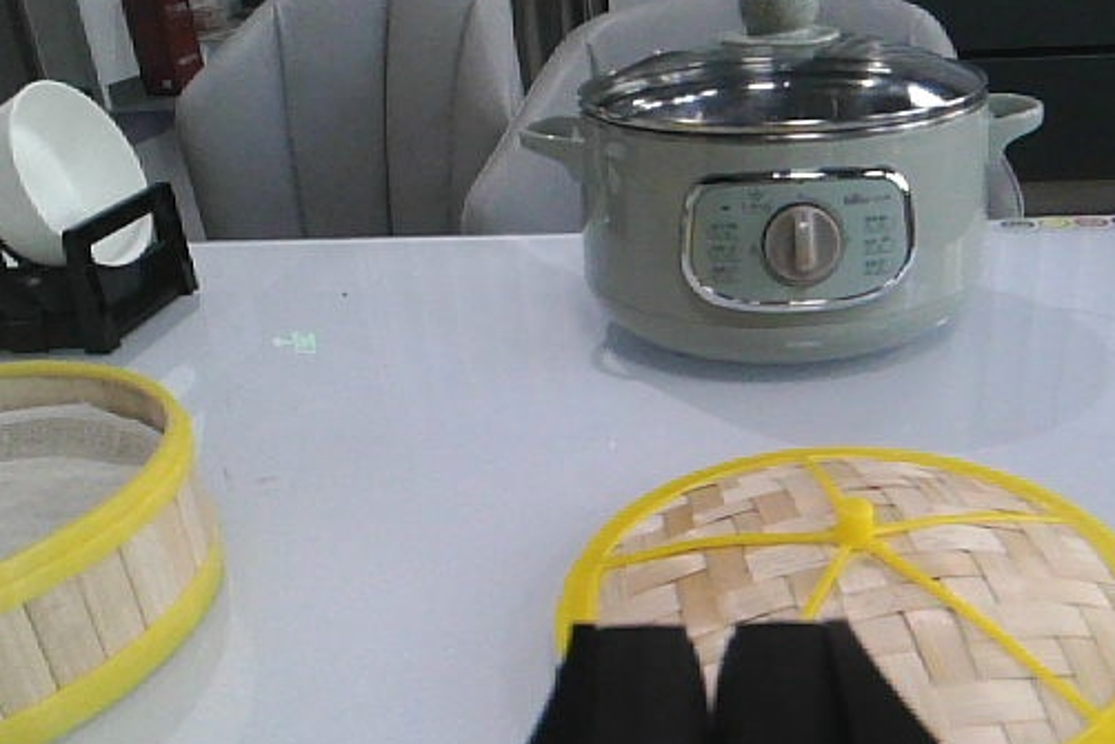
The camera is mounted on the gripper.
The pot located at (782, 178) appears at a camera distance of 548 mm.
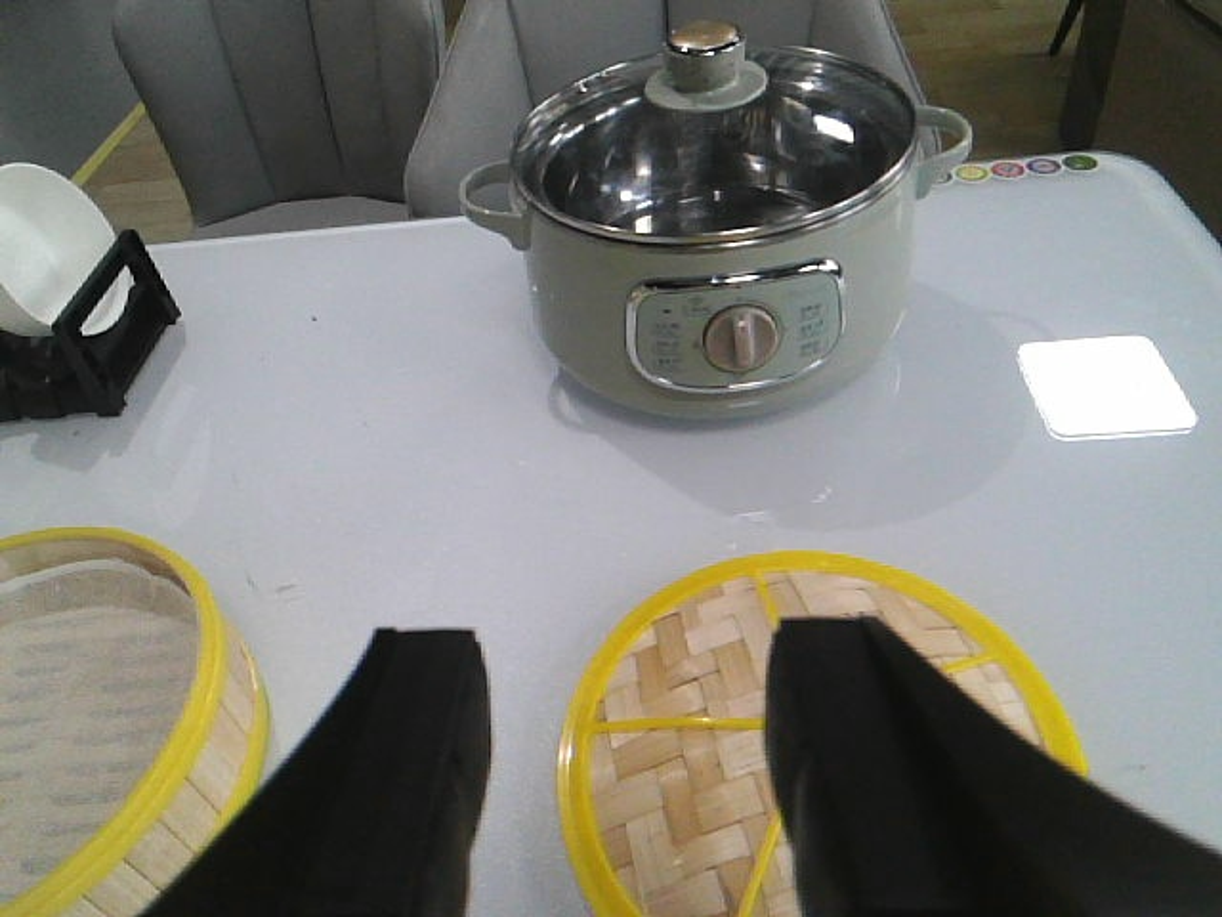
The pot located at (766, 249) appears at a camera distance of 484 mm.
